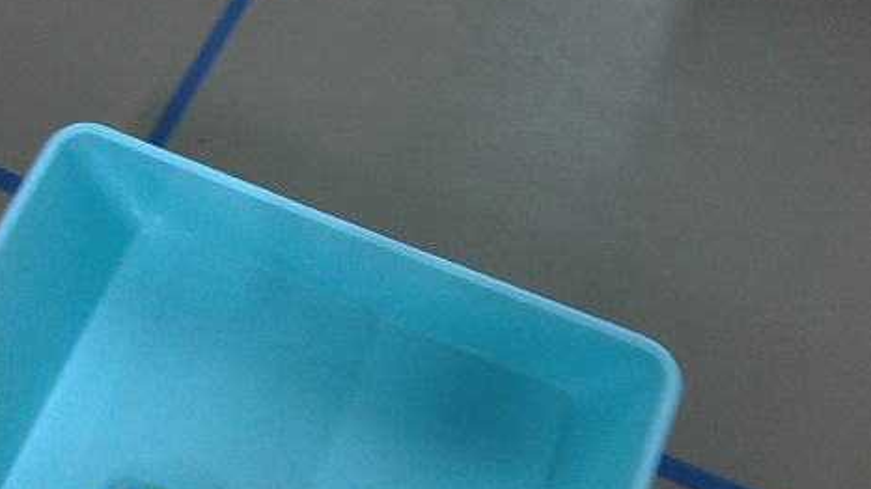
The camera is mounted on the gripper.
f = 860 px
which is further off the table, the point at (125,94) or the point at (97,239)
the point at (97,239)
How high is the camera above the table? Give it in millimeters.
approximately 404 millimeters
